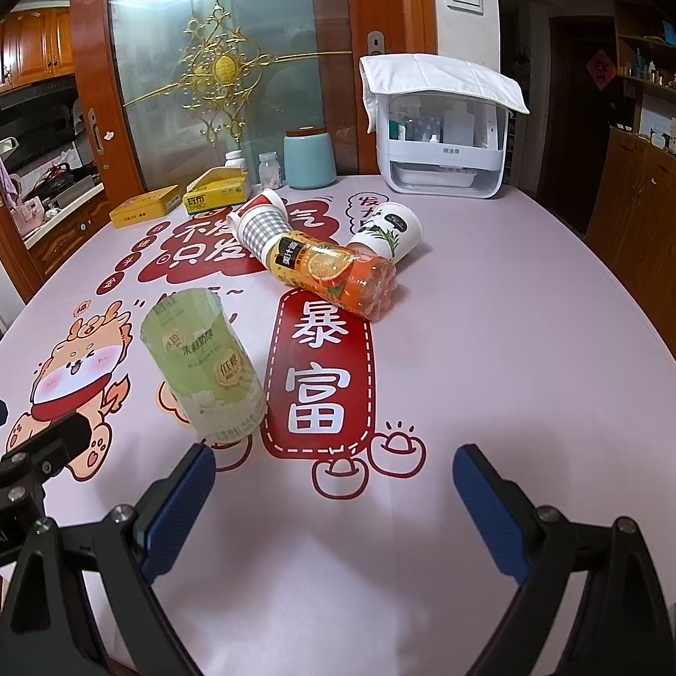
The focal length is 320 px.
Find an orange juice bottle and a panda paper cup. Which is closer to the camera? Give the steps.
Orange juice bottle: pixel (357, 280), depth ~ 27.9 cm
Panda paper cup: pixel (391, 231), depth ~ 33.9 cm
Depths: 27.9 < 33.9
Closer: orange juice bottle
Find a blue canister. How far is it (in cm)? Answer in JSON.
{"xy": [308, 146], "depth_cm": 54.9}
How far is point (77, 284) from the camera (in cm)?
46.2
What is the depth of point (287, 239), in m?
0.328
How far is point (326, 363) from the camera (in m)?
0.287
